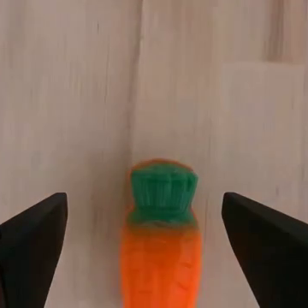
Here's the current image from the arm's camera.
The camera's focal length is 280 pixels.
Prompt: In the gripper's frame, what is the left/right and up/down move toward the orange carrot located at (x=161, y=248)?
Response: 6 millimeters to the right, 24 millimeters down.

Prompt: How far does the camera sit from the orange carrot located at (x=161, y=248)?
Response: 121 millimeters.

